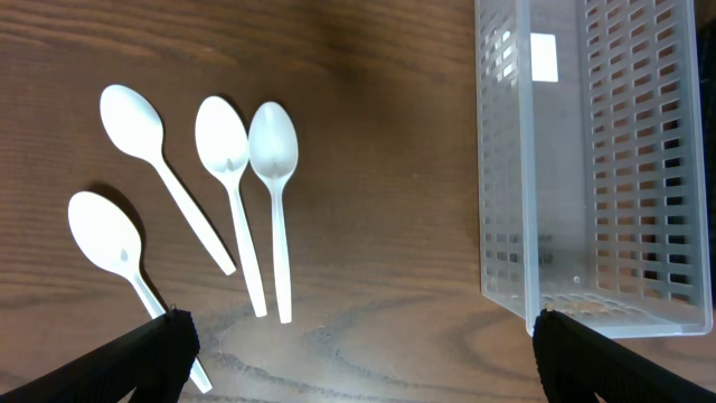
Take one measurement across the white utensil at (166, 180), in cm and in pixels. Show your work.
Real size ≈ 15.1 cm
Edges: (110, 86), (213, 259)
Size in the image = √((213 − 110)² + (259 − 86)²) = 201 px
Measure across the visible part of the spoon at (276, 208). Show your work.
Real size ≈ 17.3 cm
Edges: (270, 102), (283, 323)
Size in the image = √((283 − 270)² + (323 − 102)²) = 221 px
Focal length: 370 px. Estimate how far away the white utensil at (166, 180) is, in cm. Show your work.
Distance = focal length × real size / size in the image = 370 × 15.1 / 201 = 27.8 cm
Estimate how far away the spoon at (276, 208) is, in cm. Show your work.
Distance = focal length × real size / size in the image = 370 × 17.3 / 221 = 29.0 cm
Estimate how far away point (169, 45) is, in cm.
28.2
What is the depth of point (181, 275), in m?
0.273
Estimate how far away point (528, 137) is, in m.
0.234
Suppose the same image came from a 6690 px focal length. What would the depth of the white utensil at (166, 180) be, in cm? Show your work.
Distance = focal length × real size / size in the image = 6690 × 15.1 / 201 = 502.6 cm
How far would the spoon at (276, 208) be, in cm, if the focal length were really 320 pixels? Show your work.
Distance = focal length × real size / size in the image = 320 × 17.3 / 221 = 25.0 cm
